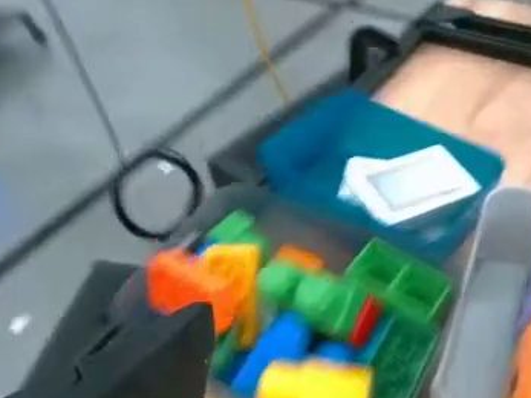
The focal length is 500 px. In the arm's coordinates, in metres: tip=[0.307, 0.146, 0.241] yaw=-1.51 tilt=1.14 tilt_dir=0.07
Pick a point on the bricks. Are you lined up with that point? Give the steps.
Bricks: at (297, 331)
Where the gripper would land if it went straight down: below the picture
Gap right in the picture ≈ -0.035 m
Gap up in the picture ≈ 0.106 m
Picture right, in the arm's axes = (cos(yaw), sin(yaw)) = (cos(-1.51), sin(-1.51)) = (0.061, -0.998)
Picture up, in the arm's axes = (-sin(yaw), cos(yaw)) = (0.998, 0.061)
Move = gap right * picture right + gap up * picture up = -0.035 * (0.061, -0.998) + 0.106 * (0.998, 0.061) = (0.104, 0.041) m
New position = tip + move = (0.307, 0.146) + (0.104, 0.041) = (0.411, 0.187) m
Distance to move = sqrt(0.104^2 + 0.041^2) = 0.112 m
Lined up (within 0.02 m)? 0.112 >= 0.02, so no
